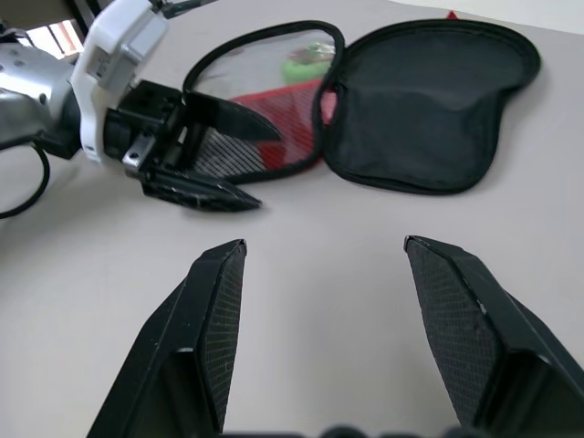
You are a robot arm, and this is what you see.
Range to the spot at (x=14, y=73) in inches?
8.9 inches
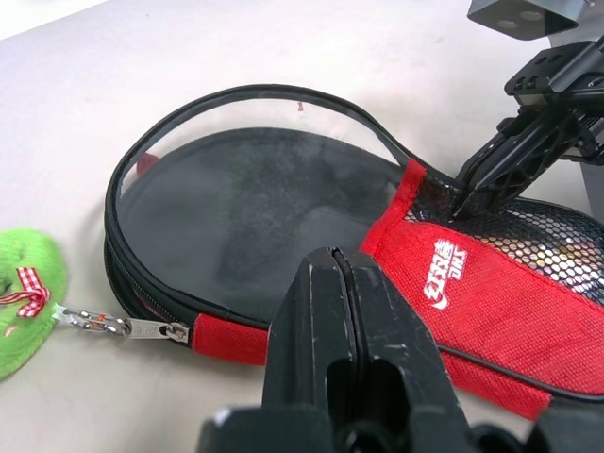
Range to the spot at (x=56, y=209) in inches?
8.1 inches
